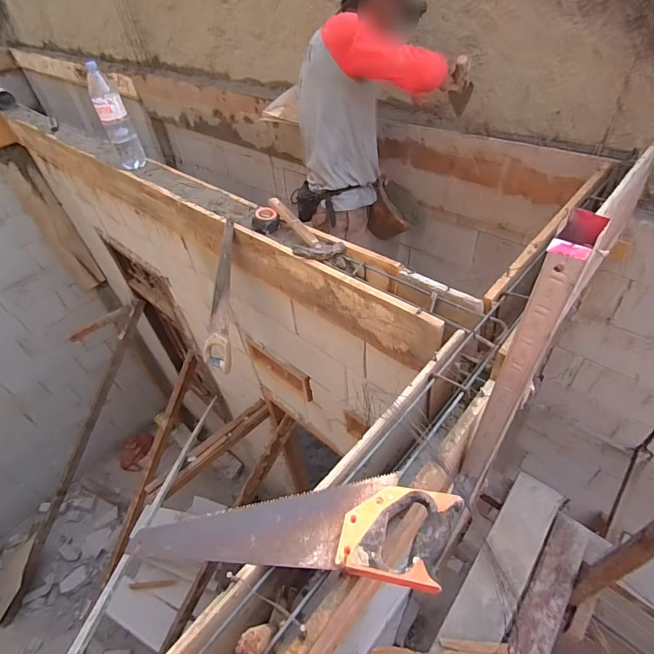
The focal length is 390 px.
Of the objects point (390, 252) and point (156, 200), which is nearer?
point (156, 200)

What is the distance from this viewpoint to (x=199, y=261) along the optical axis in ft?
4.92

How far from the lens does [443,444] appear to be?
0.59 m

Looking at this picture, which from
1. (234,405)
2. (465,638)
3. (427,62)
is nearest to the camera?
(427,62)

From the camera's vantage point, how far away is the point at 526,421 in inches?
80.95

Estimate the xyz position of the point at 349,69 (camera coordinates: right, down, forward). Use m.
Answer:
(0.066, -0.748, 1.125)

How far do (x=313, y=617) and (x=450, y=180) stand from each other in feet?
5.05

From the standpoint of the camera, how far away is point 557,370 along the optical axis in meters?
1.70

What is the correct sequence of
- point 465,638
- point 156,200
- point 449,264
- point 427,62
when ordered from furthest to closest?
point 449,264, point 156,200, point 465,638, point 427,62

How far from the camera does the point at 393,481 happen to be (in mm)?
538

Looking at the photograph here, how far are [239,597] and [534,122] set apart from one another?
63.55 inches

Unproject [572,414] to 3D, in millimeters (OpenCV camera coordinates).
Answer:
(1125, 402, 1779)

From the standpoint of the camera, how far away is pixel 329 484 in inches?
22.02

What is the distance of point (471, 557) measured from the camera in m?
1.29

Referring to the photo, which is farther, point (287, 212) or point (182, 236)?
point (182, 236)

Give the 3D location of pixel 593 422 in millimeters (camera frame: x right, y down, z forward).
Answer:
(1176, 423, 1710)

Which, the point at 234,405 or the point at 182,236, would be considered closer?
the point at 182,236

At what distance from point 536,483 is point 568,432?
0.58 meters

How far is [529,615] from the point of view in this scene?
119.7 centimetres

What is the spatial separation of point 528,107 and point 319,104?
0.74m

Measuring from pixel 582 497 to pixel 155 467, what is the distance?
2.38m

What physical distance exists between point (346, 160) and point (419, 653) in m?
1.53

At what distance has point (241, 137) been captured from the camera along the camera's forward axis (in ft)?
7.82
